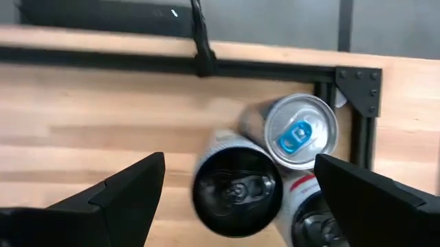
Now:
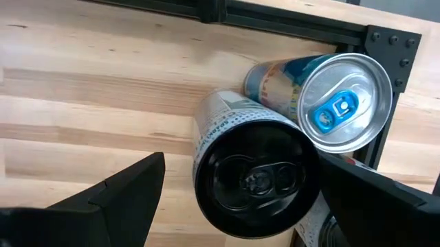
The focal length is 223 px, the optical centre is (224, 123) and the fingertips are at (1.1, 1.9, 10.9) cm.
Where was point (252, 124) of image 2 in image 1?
[228, 150]
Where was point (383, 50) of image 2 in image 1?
[352, 84]
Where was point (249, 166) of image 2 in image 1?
[229, 181]
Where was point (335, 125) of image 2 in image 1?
[297, 148]
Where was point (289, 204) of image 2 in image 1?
[262, 208]
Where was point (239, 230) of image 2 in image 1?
[226, 231]
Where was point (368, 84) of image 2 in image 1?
[317, 115]
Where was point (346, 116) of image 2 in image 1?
[305, 140]
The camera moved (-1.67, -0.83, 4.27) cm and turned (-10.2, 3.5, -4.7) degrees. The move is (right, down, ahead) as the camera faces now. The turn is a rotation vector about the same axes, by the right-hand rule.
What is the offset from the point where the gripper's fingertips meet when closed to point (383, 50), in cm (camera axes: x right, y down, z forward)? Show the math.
Same point in image 1: (352, 84)
Lens distortion: small
With the camera's turn undone = (352, 84) rotated by (10.2, -3.5, 4.7) degrees = (344, 54)
Parallax in x = 344 - 383 = -39 px
Pixels from centre = 344 - 224 = 120 px
Depth = (focal length · move right - pixels from centre · move ahead) / parallax = (223 · (-1.67) - 120 · 4.27) / (-39) = (-372.41 - 512.4) / (-39) = -884.81 / (-39) = 22.7 cm
Right of the camera ≈ 16.4 cm
Down from the camera ≈ -7.5 cm
From the fingertips = (right, down, depth) - fingertips = (16.4, -7.5, 22.7) - (1.1, 1.9, 10.9) = (15.3, -9.4, 11.8) cm
Between the fingers? no
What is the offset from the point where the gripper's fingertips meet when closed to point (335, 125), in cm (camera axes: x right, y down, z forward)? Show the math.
Same point in image 1: (297, 148)
Lens distortion: small
With the camera's turn undone = (297, 148) rotated by (10.2, -3.5, 4.7) degrees = (281, 113)
Parallax in x = 281 - 335 = -54 px
Pixels from centre = 281 - 224 = 57 px
Depth = (focal length · move right - pixels from centre · move ahead) / parallax = (223 · (-1.67) - 57 · 4.27) / (-54) = (-372.41 - 243.39) / (-54) = -615.8 / (-54) = 11.4 cm
Right of the camera = (x - centre x) · depth / focal length = (335 - 224) · 11.4 / 223 = 5.7 cm
Down from the camera = (y - centre y) · depth / focal length = (125 - 123) · 11.4 / 223 = 0.1 cm
From the fingertips = (right, down, depth) - fingertips = (5.7, 0.1, 11.4) - (1.1, 1.9, 10.9) = (4.6, -1.8, 0.5) cm
Between the fingers? maybe
